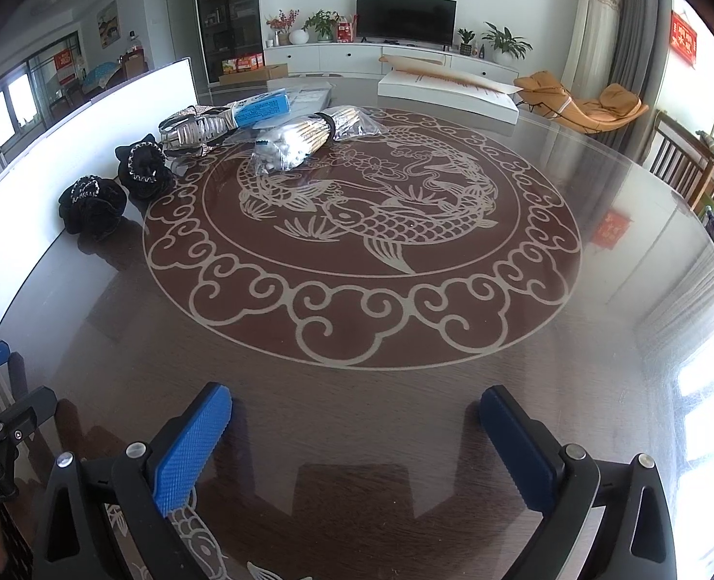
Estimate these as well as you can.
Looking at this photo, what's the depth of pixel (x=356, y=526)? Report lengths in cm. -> 8.3
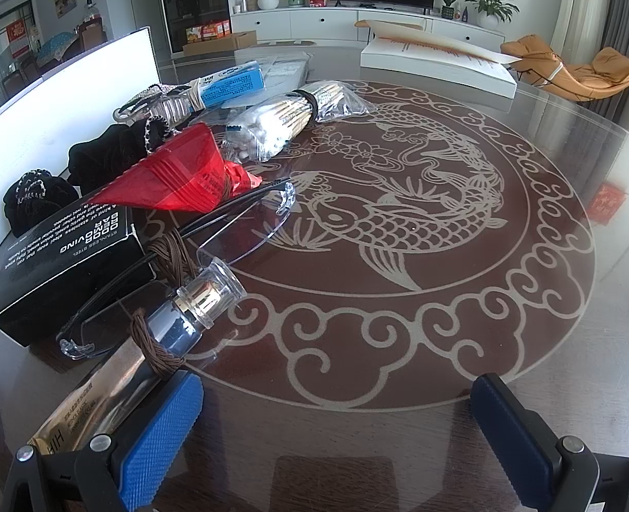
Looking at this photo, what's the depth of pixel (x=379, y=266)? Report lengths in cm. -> 14.7
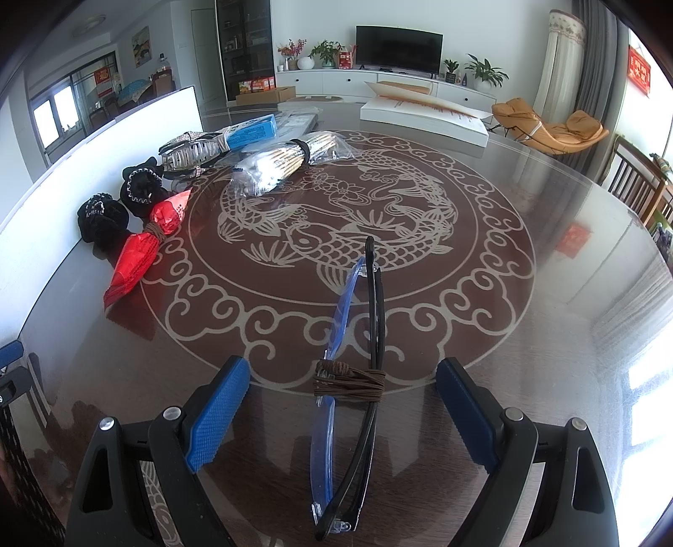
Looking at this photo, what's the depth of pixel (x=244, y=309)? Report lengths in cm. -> 14.1
